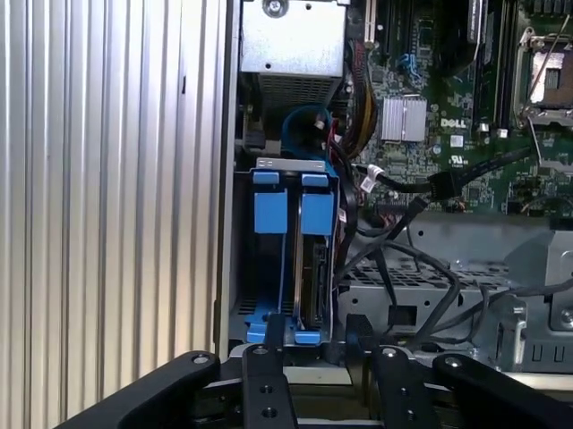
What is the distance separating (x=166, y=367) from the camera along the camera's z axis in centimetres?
10.1

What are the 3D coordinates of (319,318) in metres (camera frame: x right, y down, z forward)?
(0.021, 0.067, 0.237)

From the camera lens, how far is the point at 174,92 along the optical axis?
37.4cm

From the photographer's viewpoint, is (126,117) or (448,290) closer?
(448,290)

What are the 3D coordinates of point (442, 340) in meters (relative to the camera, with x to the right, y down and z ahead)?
(0.124, 0.098, 0.280)

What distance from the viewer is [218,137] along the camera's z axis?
379 mm

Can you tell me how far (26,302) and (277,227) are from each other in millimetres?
329

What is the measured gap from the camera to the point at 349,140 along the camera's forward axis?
0.298 metres

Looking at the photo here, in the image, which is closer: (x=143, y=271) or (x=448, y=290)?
(x=448, y=290)

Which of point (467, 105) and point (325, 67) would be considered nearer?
point (325, 67)

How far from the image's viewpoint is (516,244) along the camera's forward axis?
0.385m

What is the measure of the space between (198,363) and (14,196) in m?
0.382

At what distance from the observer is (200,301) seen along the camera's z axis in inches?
15.25

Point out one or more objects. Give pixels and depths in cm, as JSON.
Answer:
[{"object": "disk", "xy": [314, 268], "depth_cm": 23.5}]

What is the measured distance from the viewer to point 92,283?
0.380 metres

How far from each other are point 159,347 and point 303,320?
226 millimetres

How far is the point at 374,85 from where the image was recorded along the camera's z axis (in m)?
0.356

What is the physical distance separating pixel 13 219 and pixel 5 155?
6.8 cm
